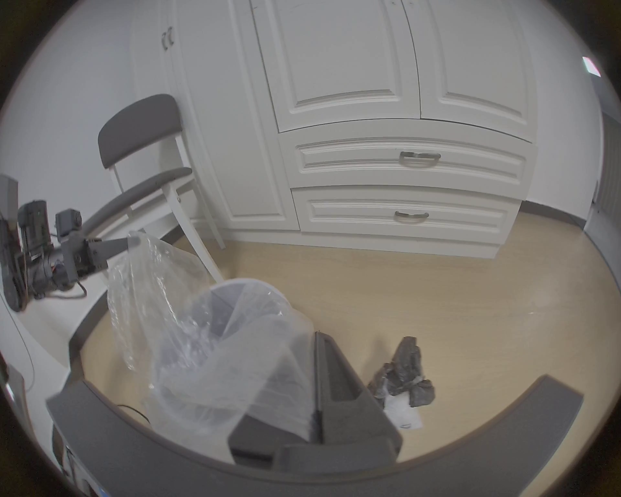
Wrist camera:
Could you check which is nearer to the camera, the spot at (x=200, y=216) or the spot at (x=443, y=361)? spot at (x=443, y=361)
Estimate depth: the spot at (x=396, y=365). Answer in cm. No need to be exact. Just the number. 21
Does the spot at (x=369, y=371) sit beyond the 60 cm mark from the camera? no
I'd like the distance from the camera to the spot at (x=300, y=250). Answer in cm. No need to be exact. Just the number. 70
